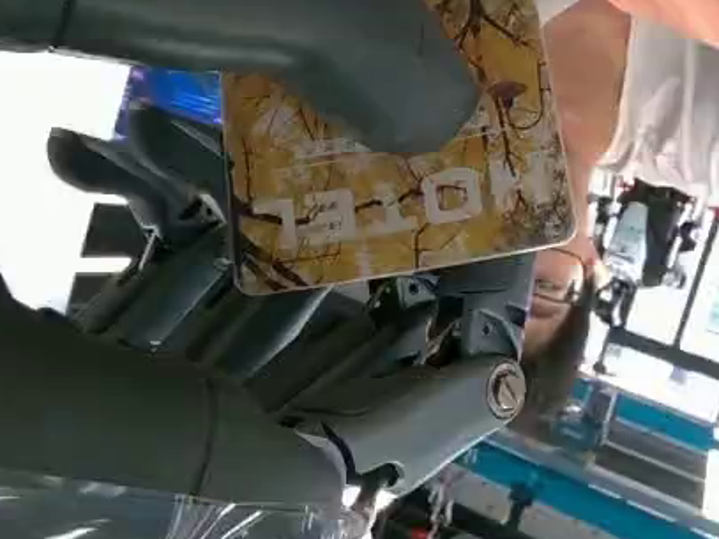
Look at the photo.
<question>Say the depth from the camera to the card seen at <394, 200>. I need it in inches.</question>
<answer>4.6 inches</answer>
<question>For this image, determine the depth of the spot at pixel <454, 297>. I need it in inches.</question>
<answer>5.5 inches</answer>
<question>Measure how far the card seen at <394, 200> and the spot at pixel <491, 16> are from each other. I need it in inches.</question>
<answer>1.3 inches</answer>
